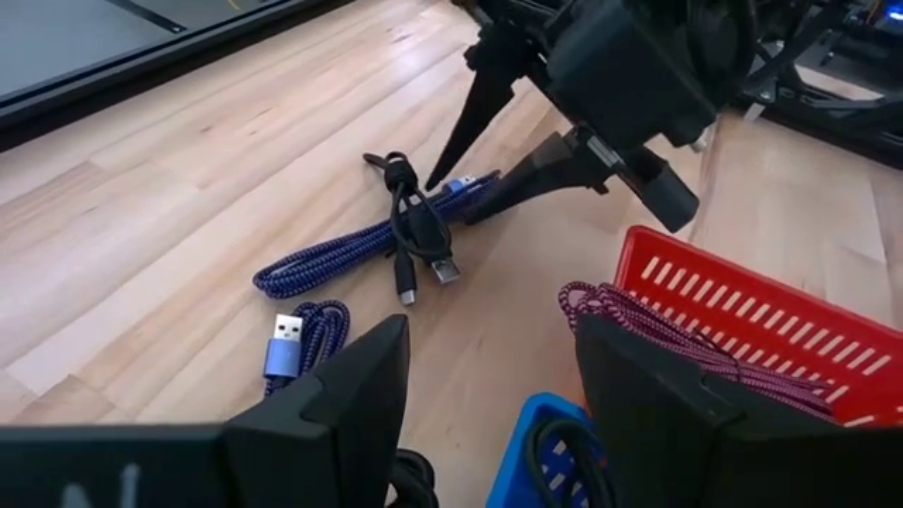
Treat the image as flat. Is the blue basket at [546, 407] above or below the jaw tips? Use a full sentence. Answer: In the image, the blue basket at [546, 407] is below the jaw tips.
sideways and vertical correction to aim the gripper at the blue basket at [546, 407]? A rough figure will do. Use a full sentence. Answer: Lining up the fingers on the blue basket at [546, 407] means moving them 2cm to the right and 5cm down.
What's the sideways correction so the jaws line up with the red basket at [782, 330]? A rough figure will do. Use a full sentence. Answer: In the left-right direction, the red basket at [782, 330] is displaced from the claw by 15cm to the right.
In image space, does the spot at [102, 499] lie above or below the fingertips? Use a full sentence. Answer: In the picture, the spot at [102, 499] is below the fingertips.
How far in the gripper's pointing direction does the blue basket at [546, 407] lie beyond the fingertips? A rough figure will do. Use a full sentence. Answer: The blue basket at [546, 407] lies ahead of the gripper tips, along the gripper axis, by 3cm.
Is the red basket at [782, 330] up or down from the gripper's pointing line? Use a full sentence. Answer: For pointing at the red basket at [782, 330], the required vertical shift in the gripper frame is down.
